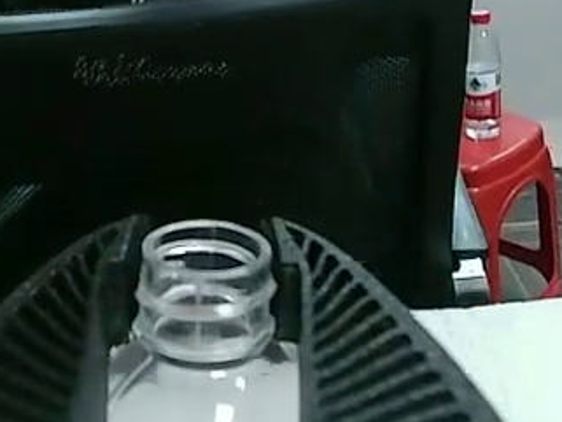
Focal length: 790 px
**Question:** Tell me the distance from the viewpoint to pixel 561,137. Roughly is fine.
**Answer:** 7 ft.

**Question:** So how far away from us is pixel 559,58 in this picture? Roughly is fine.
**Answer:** 7 ft.

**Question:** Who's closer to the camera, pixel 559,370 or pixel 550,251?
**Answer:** Pixel 559,370.

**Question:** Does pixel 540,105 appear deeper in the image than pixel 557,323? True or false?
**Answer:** True.

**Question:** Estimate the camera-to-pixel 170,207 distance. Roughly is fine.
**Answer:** 2 ft.

